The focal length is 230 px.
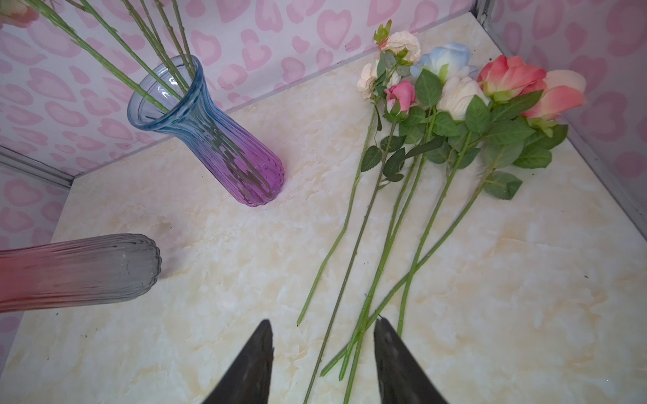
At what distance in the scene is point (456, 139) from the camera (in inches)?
13.46

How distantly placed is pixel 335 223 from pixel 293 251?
82mm

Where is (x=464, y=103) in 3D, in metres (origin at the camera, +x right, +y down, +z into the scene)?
(0.214, -0.138, 0.337)

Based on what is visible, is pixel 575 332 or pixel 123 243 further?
pixel 123 243

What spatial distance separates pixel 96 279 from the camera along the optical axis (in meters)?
0.359

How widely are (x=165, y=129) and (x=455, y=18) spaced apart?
56.6 centimetres

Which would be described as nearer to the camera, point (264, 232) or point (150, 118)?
point (150, 118)

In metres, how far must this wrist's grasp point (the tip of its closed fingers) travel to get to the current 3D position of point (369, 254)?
0.254

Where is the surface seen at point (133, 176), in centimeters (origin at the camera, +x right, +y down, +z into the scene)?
(-48.8, -6.3, 58.9)

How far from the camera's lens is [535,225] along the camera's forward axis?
28.6 cm

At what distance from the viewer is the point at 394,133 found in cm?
40.2

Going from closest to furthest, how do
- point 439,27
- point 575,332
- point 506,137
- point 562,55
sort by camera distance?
point 575,332
point 506,137
point 562,55
point 439,27

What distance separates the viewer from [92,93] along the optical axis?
20.22 inches

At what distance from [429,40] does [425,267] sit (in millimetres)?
420

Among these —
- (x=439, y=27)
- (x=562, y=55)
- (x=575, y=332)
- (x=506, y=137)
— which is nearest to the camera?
(x=575, y=332)

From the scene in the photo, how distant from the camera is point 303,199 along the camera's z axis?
1.329 ft

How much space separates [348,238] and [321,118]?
0.245 m

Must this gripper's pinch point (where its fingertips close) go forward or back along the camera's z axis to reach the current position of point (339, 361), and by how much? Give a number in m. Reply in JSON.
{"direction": "forward", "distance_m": 0.203}

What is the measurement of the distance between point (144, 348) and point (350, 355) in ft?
1.190

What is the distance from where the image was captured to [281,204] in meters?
0.416

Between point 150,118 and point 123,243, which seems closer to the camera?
point 150,118

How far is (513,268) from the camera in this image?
10.93 inches

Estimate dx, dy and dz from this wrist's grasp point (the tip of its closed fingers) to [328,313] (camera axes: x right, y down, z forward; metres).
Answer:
(0.012, 0.097, 0.229)

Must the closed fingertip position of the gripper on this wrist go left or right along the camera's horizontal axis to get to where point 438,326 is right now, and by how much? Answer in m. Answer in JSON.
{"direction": "right", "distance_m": 0.146}

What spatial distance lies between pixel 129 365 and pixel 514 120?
27.67 inches

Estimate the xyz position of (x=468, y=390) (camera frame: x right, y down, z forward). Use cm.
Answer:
(16.3, 19.5, 25.0)

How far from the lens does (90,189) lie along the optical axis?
2.071 feet
